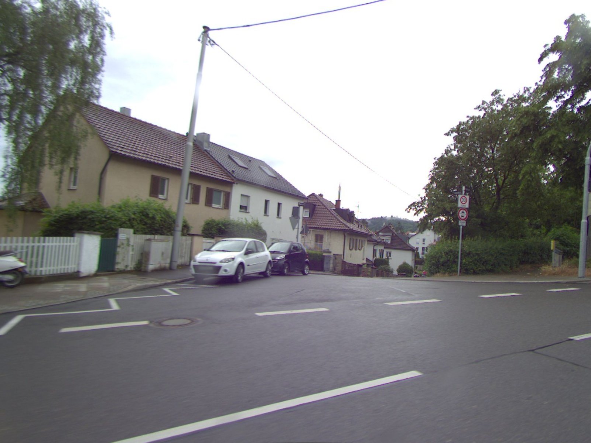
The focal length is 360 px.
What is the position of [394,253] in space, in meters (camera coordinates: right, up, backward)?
(17.99, -5.55, -65.21)

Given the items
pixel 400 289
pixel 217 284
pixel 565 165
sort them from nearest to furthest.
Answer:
pixel 400 289, pixel 217 284, pixel 565 165

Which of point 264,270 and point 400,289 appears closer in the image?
point 400,289

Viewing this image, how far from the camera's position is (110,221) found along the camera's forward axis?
40.6ft

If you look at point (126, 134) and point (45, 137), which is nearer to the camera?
point (45, 137)

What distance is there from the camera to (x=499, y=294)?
888 centimetres

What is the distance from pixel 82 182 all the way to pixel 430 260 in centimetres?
1771

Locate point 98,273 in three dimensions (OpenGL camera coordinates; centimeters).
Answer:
(-601, -153, -1137)

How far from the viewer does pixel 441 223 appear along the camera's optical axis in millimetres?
23246

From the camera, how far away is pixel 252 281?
39.3 feet

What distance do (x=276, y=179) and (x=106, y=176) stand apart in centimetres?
1397

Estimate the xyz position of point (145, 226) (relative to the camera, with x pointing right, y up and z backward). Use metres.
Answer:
(-5.54, -0.20, -13.68)

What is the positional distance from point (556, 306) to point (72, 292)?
421 inches

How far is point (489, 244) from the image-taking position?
59.8 feet

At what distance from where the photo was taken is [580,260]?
53.6 feet

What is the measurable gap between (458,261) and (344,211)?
22.3 metres

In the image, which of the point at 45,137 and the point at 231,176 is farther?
the point at 231,176

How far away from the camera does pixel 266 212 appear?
1033 inches

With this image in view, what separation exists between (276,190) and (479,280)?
17093mm

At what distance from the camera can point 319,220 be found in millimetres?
36349

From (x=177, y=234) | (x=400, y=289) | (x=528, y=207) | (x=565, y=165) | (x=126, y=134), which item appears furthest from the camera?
(x=528, y=207)

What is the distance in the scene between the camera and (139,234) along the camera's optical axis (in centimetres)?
1329

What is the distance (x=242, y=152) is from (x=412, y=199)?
1480cm
